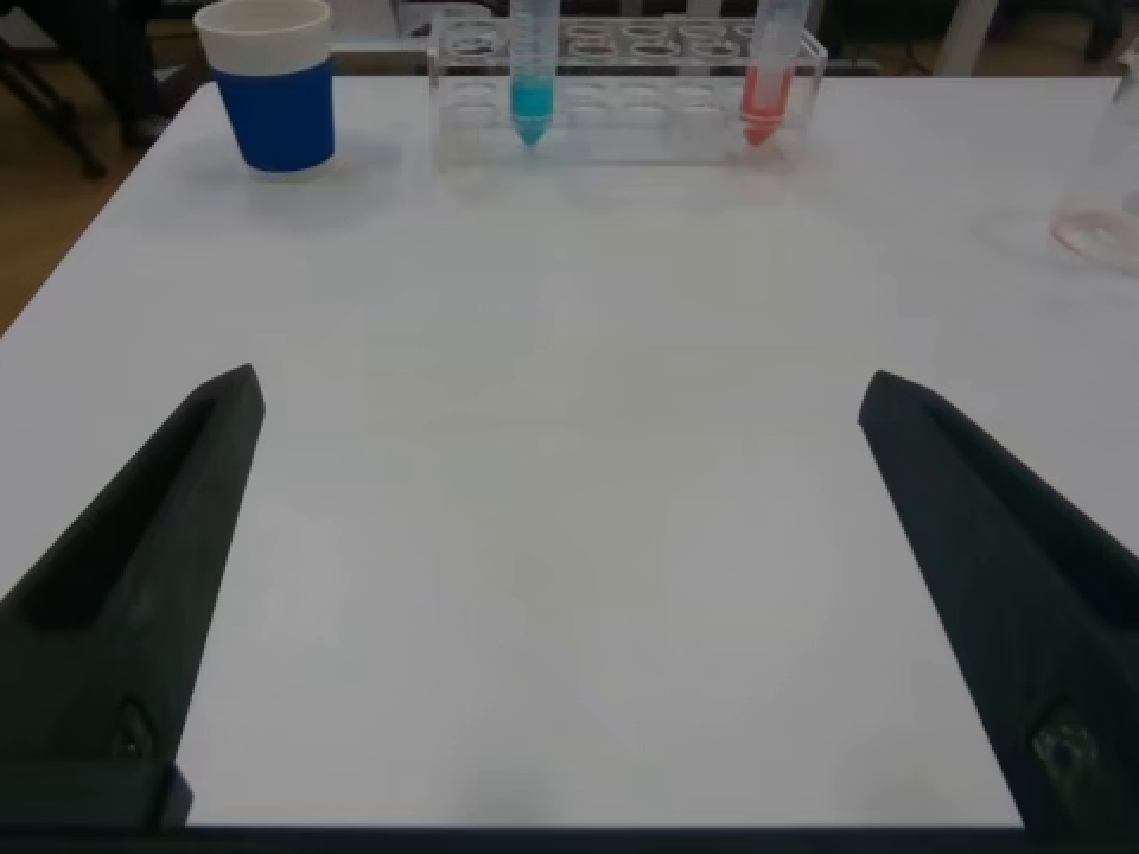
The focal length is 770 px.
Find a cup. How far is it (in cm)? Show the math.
Position in the image: (264, 36)
Endpoints: (218, 88), (329, 86)
Apparent span = √((329 - 218)² + (88 - 86)²) = 111 px
Real span ≈ 6.4 cm
Distance = focal length · real span / apparent span = 770 · 6.4 / 111 = 44.4 cm
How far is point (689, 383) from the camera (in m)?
0.345
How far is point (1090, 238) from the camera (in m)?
0.411
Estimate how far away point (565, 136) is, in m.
0.529
